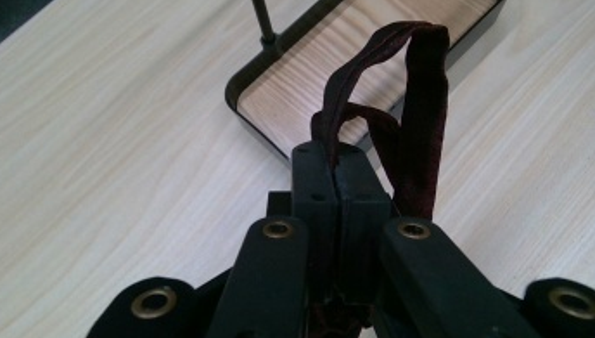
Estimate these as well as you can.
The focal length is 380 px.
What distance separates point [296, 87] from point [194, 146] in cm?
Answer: 8.8 centimeters.
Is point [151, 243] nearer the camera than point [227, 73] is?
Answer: Yep.
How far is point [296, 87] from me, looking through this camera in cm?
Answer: 27.7 centimeters.
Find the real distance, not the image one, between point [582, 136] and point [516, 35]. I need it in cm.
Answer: 8.6 centimeters.
